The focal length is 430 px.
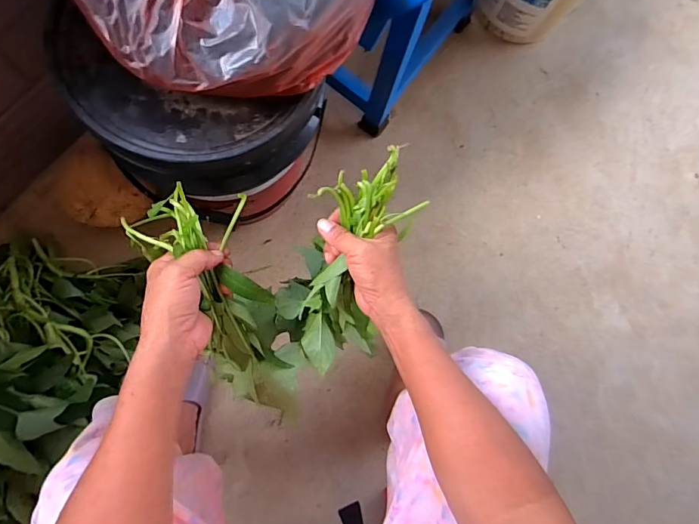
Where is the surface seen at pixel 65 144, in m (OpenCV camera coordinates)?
(-0.515, -0.214, 0.767)

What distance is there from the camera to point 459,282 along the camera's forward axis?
2.887ft

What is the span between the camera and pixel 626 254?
0.925 m

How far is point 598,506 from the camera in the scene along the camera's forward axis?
2.701 feet

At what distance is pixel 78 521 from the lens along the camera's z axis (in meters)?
0.296

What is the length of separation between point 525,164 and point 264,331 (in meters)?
0.713

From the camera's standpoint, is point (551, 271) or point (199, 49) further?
point (551, 271)

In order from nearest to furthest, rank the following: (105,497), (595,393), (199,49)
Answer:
(105,497) < (199,49) < (595,393)

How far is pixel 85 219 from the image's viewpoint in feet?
2.361

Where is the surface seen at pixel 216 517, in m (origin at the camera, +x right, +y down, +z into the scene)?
(-0.145, 0.278, 0.470)

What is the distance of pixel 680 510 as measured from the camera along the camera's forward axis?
85.3 cm

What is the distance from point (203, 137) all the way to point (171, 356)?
0.258 m

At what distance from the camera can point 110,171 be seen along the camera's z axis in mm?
700

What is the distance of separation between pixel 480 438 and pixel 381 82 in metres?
0.620

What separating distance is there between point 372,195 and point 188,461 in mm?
335

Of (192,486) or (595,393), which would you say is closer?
(192,486)

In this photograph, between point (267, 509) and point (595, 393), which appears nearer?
point (267, 509)

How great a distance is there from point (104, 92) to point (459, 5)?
2.350 feet

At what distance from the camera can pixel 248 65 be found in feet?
1.325

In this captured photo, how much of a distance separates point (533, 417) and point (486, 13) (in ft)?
2.917

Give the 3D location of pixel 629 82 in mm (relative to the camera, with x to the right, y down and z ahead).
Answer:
(649, -417, 993)

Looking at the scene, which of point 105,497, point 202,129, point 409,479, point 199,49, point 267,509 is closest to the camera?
point 105,497

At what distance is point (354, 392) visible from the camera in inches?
32.41
